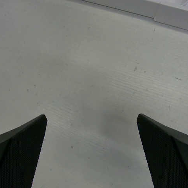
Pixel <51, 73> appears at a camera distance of 261 mm.
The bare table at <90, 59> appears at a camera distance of 251 mm.
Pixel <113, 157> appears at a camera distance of 237 mm.
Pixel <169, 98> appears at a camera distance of 227 mm.
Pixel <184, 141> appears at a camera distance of 83 mm.
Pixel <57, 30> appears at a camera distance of 263 mm.
